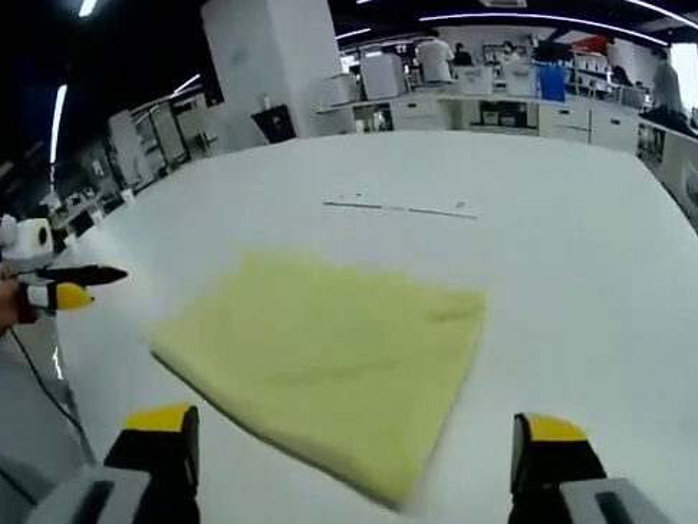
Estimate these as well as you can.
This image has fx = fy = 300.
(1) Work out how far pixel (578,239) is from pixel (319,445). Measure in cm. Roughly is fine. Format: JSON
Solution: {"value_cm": 41}
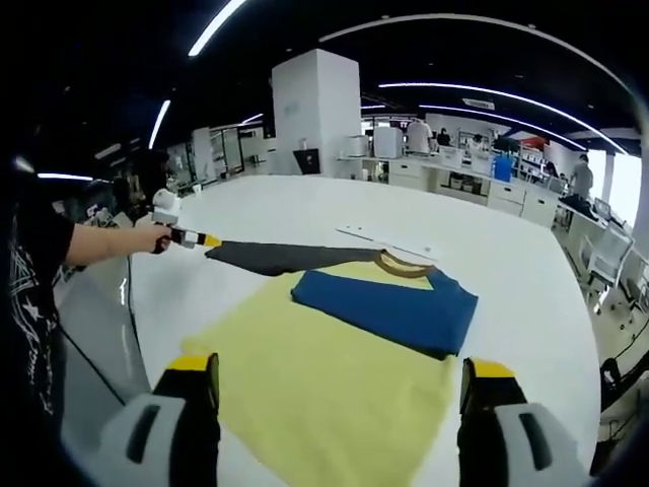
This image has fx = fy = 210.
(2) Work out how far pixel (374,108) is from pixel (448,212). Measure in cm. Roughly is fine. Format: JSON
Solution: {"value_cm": 685}
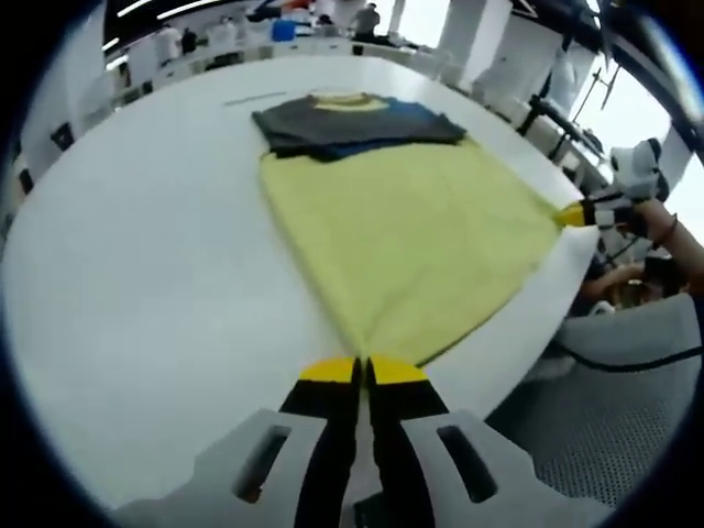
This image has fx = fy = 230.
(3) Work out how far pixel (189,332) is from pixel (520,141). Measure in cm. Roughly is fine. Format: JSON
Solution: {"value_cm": 75}
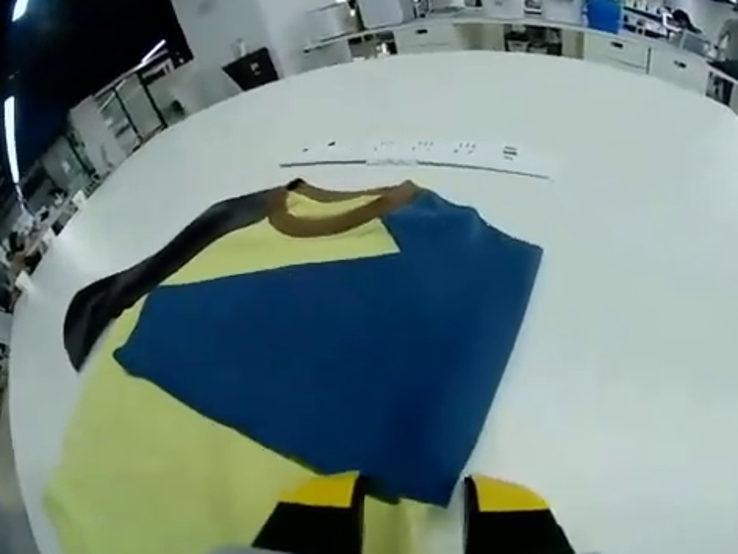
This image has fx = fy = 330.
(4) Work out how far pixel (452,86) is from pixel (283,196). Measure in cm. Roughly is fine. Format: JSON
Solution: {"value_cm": 33}
